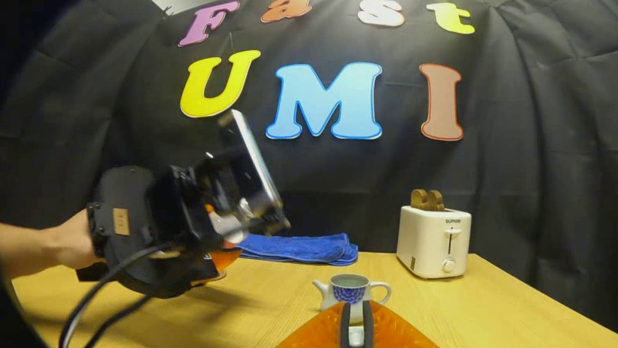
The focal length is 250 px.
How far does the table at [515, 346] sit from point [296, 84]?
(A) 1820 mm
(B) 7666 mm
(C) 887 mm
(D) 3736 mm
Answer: C
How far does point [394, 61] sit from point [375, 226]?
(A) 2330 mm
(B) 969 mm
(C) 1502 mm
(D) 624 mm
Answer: D
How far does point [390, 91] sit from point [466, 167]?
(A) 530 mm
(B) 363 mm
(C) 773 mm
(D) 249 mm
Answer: B
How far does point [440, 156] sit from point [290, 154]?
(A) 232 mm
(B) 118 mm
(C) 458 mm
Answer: C
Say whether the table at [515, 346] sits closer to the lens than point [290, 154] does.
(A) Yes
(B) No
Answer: A
